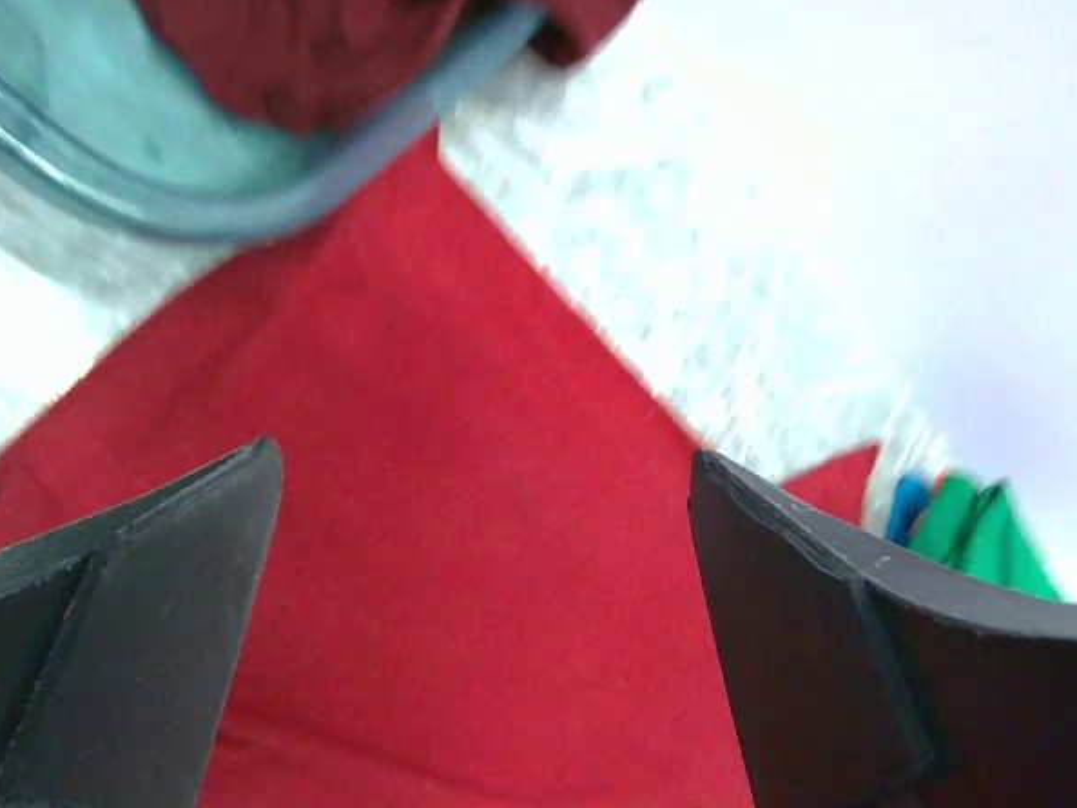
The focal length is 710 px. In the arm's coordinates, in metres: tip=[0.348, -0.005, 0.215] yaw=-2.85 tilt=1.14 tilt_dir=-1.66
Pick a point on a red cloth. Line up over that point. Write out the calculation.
Red cloth: pixel (298, 33)
Going straight down, the gripper lands at: (206, 458)
Offset right in the picture ≈ 0.014 m
Offset up in the picture ≈ 0.184 m
Picture right, in the arm's axes = (cos(yaw), sin(yaw)) = (cos(-2.85), sin(-2.85)) = (-0.958, -0.287)
Picture up, in the arm's axes = (-sin(yaw), cos(yaw)) = (0.287, -0.958)
Move = offset right × picture right + offset up × picture up = 0.014 × (-0.958, -0.287) + 0.184 × (0.287, -0.958) = (0.039, -0.180) m
Goal = tip + move = (0.348, -0.005) + (0.039, -0.180) = (0.387, -0.185) m
Distance to move = √(0.039² + (-0.180)²) = 0.184 m
Lined up to begin with (within 0.02 m)? 0.184 ≥ 0.02, so no
